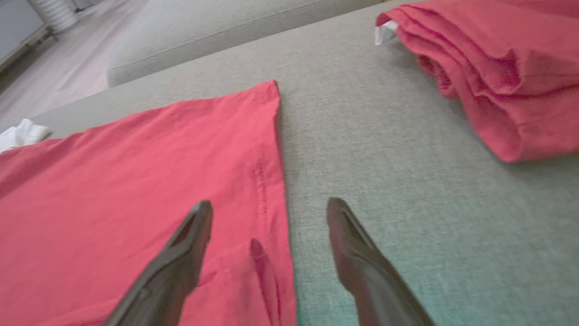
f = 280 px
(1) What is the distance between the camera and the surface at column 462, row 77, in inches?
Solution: 6.1
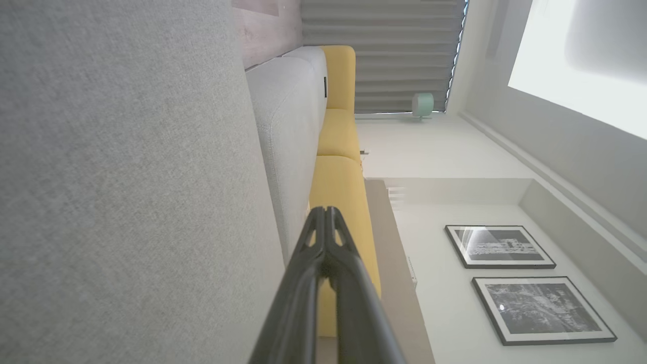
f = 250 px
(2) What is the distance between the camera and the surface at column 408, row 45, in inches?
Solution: 126.6
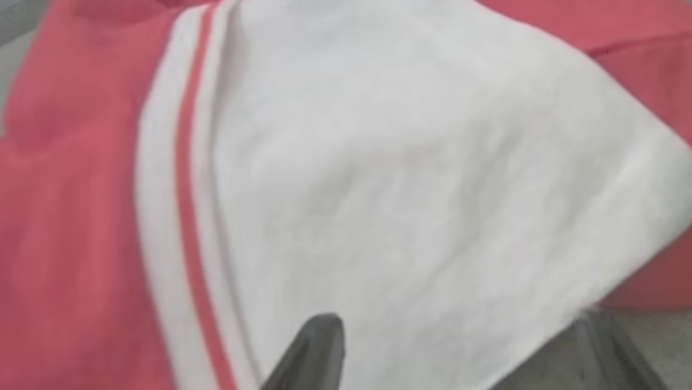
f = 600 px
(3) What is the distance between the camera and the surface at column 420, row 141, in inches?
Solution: 5.5
